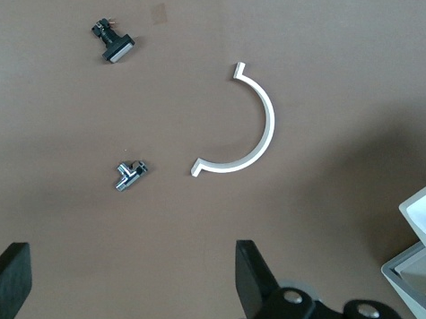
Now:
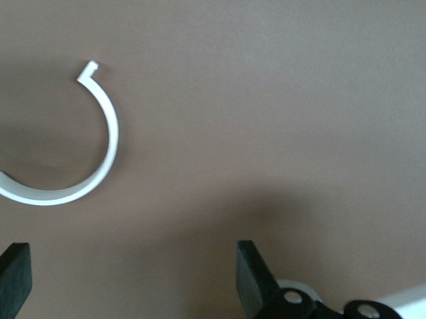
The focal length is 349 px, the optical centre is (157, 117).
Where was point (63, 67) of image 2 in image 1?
[220, 74]
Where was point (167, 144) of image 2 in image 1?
[305, 102]
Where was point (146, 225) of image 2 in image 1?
[309, 165]
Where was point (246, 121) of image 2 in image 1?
[357, 66]
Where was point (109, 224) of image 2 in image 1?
[283, 173]
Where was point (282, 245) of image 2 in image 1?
[420, 151]
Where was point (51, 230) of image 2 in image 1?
[244, 189]
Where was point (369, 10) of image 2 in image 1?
out of view
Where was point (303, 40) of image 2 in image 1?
out of view
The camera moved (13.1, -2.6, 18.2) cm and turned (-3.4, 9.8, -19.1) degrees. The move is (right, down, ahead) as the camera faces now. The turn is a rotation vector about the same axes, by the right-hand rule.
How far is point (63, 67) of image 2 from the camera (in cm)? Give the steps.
In image 1: (220, 74)
Lens distortion: small
Corrected for the turn = (220, 74) rotated by (3.4, -9.8, 19.1) degrees = (175, 67)
Disparity in x = 175 - 63 = 112 px
Pixels from centre = 175 - 157 = 18 px
Depth = (focal length * move right - pixels from centre * move ahead) / disparity = (349 * 13.1 - 18 * 18.2) / 112 = (4571.9 - 327.6) / 112 = 4244.3 / 112 = 37.9 cm
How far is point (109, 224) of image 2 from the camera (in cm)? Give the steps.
In image 1: (283, 173)
Lens distortion: small
Corrected for the turn = (283, 173) rotated by (3.4, -9.8, 19.1) degrees = (199, 177)
Disparity in x = 199 - 109 = 90 px
Pixels from centre = 199 - 157 = 42 px
Depth = (focal length * move right - pixels from centre * move ahead) / disparity = (349 * 13.1 - 42 * 18.2) / 90 = (4571.9 - 764.4) / 90 = 3807.5 / 90 = 42.3 cm
